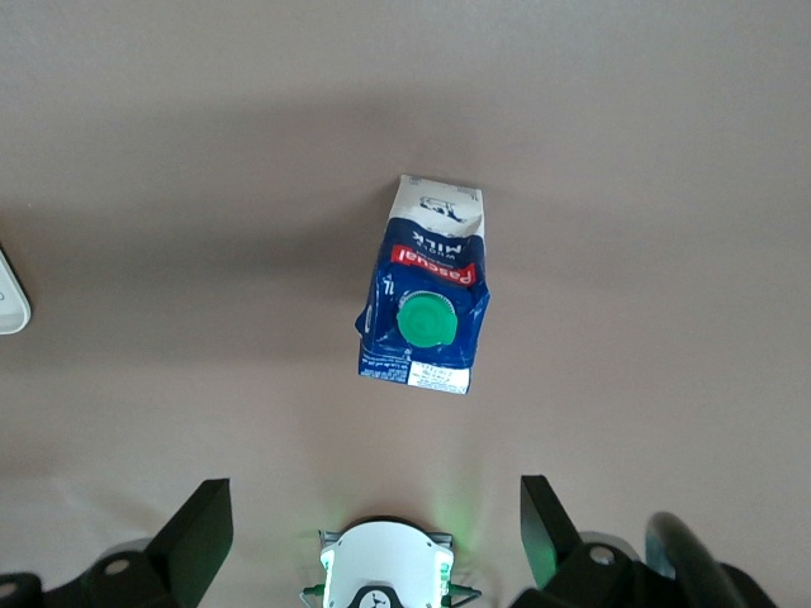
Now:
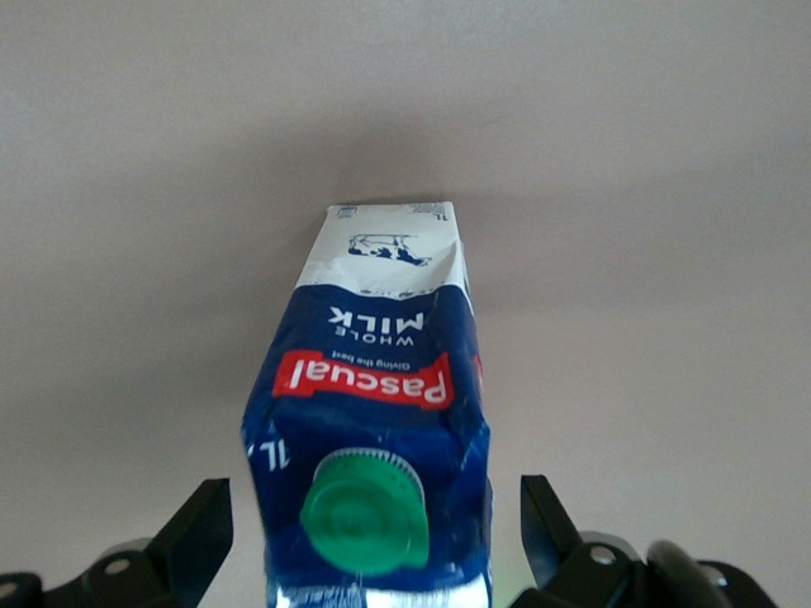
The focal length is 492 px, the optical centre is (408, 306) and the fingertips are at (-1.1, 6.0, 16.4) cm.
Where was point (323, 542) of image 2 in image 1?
[405, 329]
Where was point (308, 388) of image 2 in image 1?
[407, 262]
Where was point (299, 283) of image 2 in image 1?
[392, 215]
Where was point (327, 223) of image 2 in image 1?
[402, 185]
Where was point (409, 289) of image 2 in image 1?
[453, 233]
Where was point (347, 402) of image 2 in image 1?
[424, 272]
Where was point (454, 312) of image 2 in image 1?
[478, 248]
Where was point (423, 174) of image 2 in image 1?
[468, 168]
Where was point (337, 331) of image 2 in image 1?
[417, 243]
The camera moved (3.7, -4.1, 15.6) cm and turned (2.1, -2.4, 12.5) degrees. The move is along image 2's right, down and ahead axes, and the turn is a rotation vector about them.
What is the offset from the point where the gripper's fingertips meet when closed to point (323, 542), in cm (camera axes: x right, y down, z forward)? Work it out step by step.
Match in image 1: (405, 329)
Lens distortion: small
With the camera's turn undone = (405, 329) rotated by (-2.1, 2.4, -12.5) degrees = (433, 345)
Shift in y = 345 - 542 = -197 px
Pixels from centre = 345 - 306 = 39 px
Depth = (focal length * move down - pixels from centre * move ahead) / shift = (492 * (-4.1) - 39 * 15.6) / (-197) = (-2017.2 - 608.4) / (-197) = -2625.6 / (-197) = 13.3 cm
Right of the camera = (x - centre x) * depth / focal length = (323 - 408) * 13.3 / 492 = -2.3 cm
Down from the camera = (y - centre y) * depth / focal length = (542 - 306) * 13.3 / 492 = 6.4 cm
Offset = (right, down, depth) - fingertips = (-2.3, 6.4, 13.3) - (-1.1, 6.0, 16.4) = (-1.2, 0.4, -3.1) cm
Is that point where the fingertips would close? maybe
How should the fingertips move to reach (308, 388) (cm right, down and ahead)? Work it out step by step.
Match in image 1: (407, 262)
Lens distortion: small
With the camera's turn undone = (407, 262) rotated by (-2.1, 2.4, -12.5) degrees = (420, 279)
Shift in x = 420 - 308 = 112 px
Pixels from centre = 420 - 408 = 12 px
Depth = (focal length * move right - pixels from centre * move ahead) / shift = (492 * 3.7 - 12 * 15.6) / 112 = (1820.4 - 187.2) / 112 = 1633.2 / 112 = 14.6 cm
Right of the camera = (x - centre x) * depth / focal length = (308 - 408) * 14.6 / 492 = -3.0 cm
Down from the camera = (y - centre y) * depth / focal length = (388 - 306) * 14.6 / 492 = 2.4 cm
Offset = (right, down, depth) - fingertips = (-3.0, 2.4, 14.6) - (-1.1, 6.0, 16.4) = (-1.9, -3.6, -1.8) cm
Is that point where the fingertips would close? no
